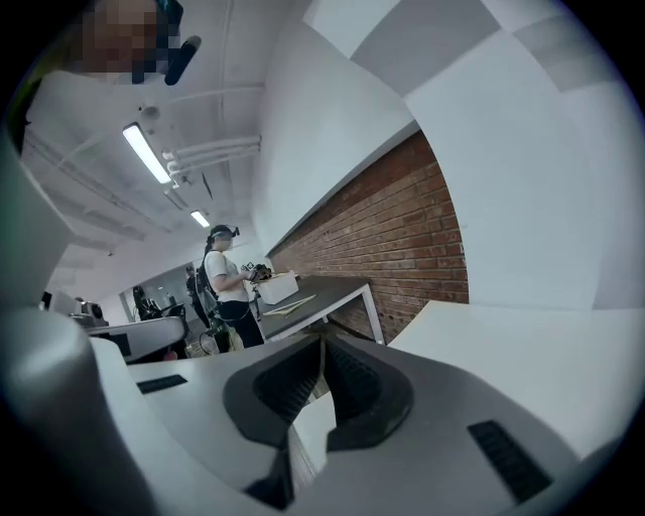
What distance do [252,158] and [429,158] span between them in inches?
114.08

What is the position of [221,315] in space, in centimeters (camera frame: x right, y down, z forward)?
(-82.3, 46.9, 104.1)

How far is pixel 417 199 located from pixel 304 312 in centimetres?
86.7

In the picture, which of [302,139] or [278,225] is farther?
[278,225]

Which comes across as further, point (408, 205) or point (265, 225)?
point (265, 225)

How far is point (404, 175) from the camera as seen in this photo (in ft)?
2.027

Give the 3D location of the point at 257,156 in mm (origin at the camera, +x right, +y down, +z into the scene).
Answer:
(-1060, -1613, 2055)

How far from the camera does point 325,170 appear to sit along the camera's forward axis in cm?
88.2

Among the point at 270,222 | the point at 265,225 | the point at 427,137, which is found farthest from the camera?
the point at 265,225

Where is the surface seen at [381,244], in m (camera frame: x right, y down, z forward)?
(0.353, -0.081, 0.895)

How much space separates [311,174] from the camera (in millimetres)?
1010

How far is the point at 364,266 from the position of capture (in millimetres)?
1105

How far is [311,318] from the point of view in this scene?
2.828 ft

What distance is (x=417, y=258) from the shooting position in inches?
28.06

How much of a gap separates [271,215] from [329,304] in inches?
75.24

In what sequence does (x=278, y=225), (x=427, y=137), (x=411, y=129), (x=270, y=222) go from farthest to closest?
(x=270, y=222) > (x=278, y=225) > (x=411, y=129) > (x=427, y=137)

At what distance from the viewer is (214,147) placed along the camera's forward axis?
1.427 meters

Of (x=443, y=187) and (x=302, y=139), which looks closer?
(x=443, y=187)

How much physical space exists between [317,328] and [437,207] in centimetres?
200.0

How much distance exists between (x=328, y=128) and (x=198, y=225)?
528.6cm

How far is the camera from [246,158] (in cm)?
226.9

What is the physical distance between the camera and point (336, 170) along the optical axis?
0.800m

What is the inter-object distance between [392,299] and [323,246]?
0.858 meters
